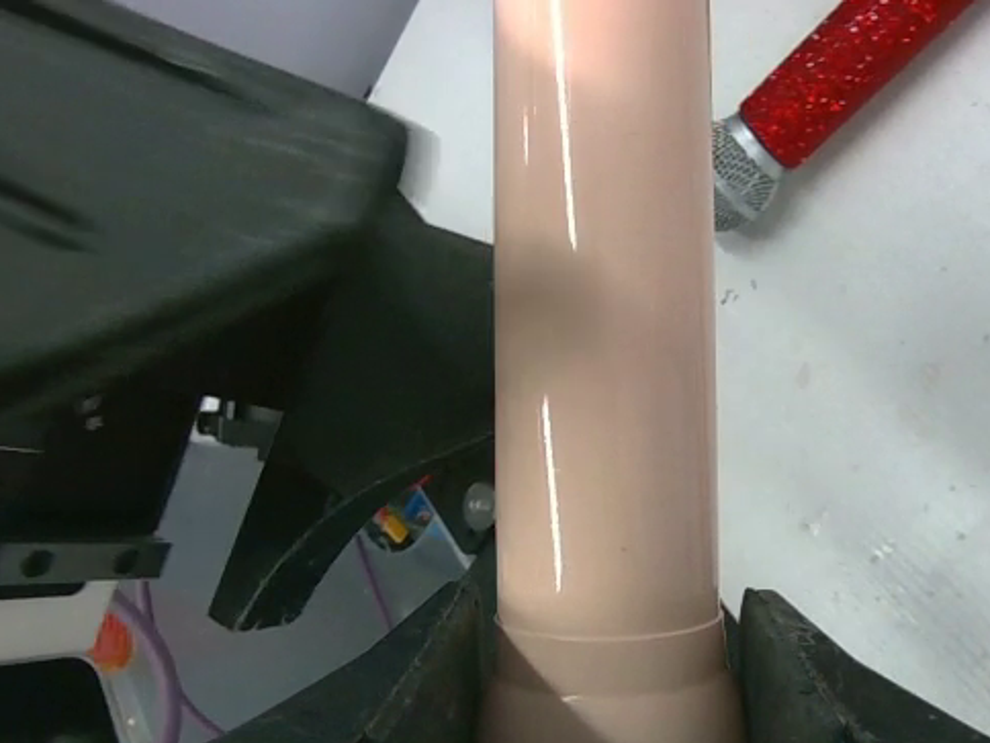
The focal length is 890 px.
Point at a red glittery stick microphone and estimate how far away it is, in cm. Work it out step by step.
Position in the image: (763, 123)
Edges: (787, 56), (848, 117)
Apparent size = √((848 − 787)² + (117 − 56)²) = 86 px
Physical size ≈ 3.9 cm
Distance from the camera = focal length × physical size / apparent size = 890 × 3.9 / 86 = 40.4 cm
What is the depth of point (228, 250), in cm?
8.6
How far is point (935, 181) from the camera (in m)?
0.39
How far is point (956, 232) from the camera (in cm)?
38.2
